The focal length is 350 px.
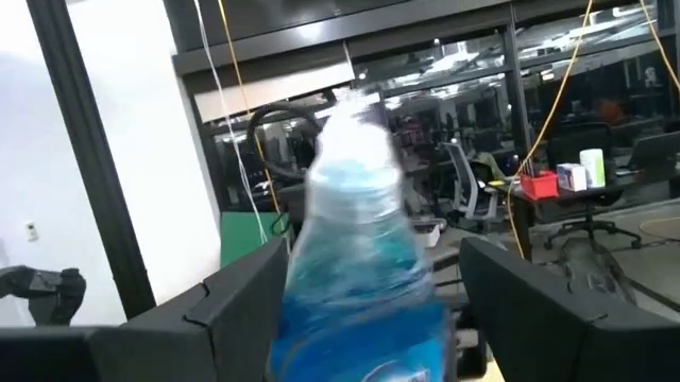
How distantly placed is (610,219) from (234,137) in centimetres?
379.1

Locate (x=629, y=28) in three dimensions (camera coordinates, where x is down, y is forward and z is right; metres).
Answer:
(-1.577, 3.318, 2.747)

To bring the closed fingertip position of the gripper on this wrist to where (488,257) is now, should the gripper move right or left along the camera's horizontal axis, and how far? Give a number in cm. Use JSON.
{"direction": "right", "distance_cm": 2.6}

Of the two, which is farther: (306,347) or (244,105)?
(244,105)

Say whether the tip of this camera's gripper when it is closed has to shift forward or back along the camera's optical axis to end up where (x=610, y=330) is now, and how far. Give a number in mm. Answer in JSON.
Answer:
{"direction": "back", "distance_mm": 55}

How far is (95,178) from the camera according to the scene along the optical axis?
49.4 centimetres

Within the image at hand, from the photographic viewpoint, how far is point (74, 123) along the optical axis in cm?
48.4

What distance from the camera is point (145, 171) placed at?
10.010 ft

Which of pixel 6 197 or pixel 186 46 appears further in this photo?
pixel 186 46

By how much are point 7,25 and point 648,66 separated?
5321 millimetres

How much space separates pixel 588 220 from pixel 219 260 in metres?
3.493

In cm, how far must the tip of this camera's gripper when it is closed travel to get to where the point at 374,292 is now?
1.4

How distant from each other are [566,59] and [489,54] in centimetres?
77.5

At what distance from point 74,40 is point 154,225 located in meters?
3.006

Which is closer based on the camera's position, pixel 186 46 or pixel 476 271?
pixel 476 271

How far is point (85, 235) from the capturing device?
8.453ft

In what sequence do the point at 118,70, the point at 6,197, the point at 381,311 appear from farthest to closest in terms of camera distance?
the point at 118,70 > the point at 6,197 > the point at 381,311

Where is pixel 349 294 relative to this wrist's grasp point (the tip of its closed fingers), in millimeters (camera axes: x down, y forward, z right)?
(15, 2, -10)

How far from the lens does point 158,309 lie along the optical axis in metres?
0.063

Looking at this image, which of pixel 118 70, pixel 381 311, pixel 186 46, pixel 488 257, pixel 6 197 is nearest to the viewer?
pixel 488 257

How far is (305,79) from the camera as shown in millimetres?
3279

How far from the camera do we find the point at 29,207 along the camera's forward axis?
7.377 feet

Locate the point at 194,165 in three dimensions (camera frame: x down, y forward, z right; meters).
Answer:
(-0.251, 3.417, -1.509)

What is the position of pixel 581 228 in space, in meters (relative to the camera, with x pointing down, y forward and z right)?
(0.349, 3.092, 2.124)

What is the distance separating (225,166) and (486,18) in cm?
289.4

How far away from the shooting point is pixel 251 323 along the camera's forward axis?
7.6 cm

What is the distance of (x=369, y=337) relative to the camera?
114mm
